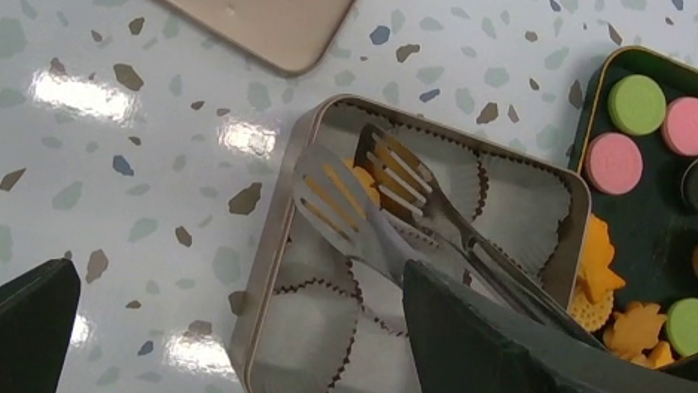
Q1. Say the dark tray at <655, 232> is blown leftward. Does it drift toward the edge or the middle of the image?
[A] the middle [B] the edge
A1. A

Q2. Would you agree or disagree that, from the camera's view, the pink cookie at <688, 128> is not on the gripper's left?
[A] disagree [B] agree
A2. B

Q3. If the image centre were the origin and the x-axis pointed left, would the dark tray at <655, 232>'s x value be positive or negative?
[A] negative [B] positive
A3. A

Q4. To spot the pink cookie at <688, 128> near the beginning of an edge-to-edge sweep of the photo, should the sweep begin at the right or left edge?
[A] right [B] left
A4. A

